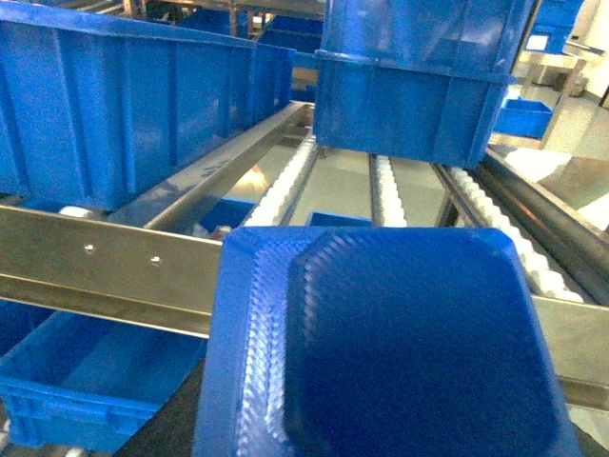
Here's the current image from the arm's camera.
[INFO] Euclidean distance the spot at [363, 73] to the spot at [238, 88] (millimetres): 217
[INFO] the spot at [370, 258] or the spot at [86, 101] in front: spot at [370, 258]
[INFO] the spot at [406, 265] / the spot at [263, 139] distance (millimetres): 614
[INFO] depth to the spot at [263, 139] (millimetres): 654
[INFO] proximity winner the spot at [560, 307] vs the spot at [363, 73]: spot at [560, 307]
